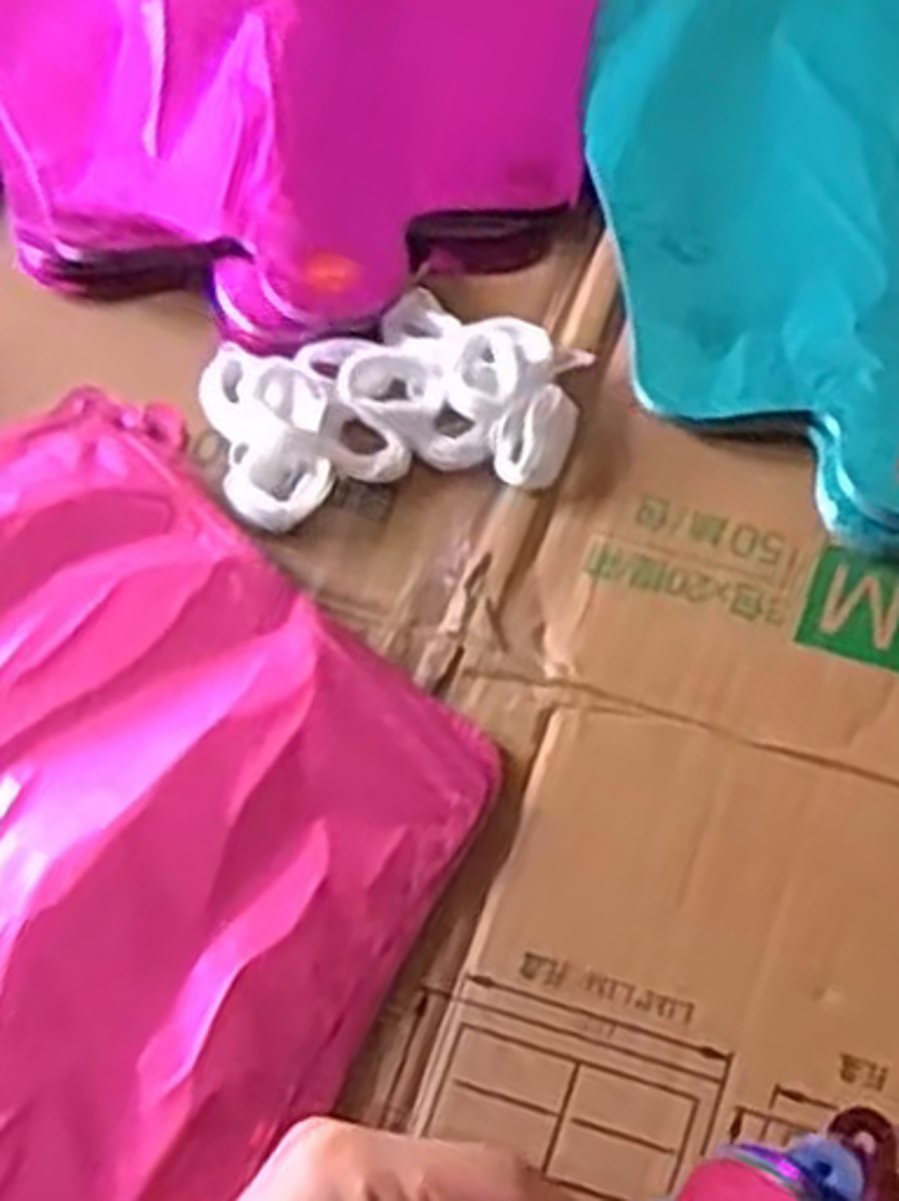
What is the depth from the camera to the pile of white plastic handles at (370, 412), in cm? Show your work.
Edge pixels: (205, 424), (590, 360)
Physical span parallel to the image plane ≈ 11.5 cm
Apparent span = √((590 - 205)² + (424 - 360)²) = 390 px
Focal length ≈ 1630 px
Distance from the camera = focal length × physical span / apparent span = 1630 × 11.5 / 390 = 48.1 cm
